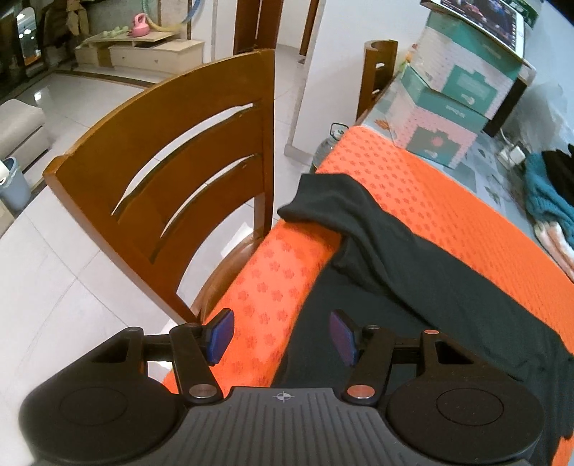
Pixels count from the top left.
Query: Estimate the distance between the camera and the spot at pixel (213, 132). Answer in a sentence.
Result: The estimated depth of the spot at pixel (213, 132) from the camera is 421 mm.
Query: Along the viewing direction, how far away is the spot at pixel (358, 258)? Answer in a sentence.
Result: From the viewpoint of this photo, the spot at pixel (358, 258) is 288 mm away.
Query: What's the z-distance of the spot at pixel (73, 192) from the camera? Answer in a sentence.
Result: The spot at pixel (73, 192) sits 208 mm from the camera.
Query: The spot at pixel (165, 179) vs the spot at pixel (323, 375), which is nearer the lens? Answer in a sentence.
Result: Measured from the camera, the closer of the spot at pixel (165, 179) and the spot at pixel (323, 375) is the spot at pixel (323, 375).
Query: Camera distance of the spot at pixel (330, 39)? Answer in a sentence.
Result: The camera's distance to the spot at pixel (330, 39) comes out to 898 mm.
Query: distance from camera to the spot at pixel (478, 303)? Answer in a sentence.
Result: The z-distance from the camera to the spot at pixel (478, 303) is 305 mm.
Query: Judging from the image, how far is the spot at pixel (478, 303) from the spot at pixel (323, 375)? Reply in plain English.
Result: Straight-line distance, the spot at pixel (478, 303) to the spot at pixel (323, 375): 251 mm.
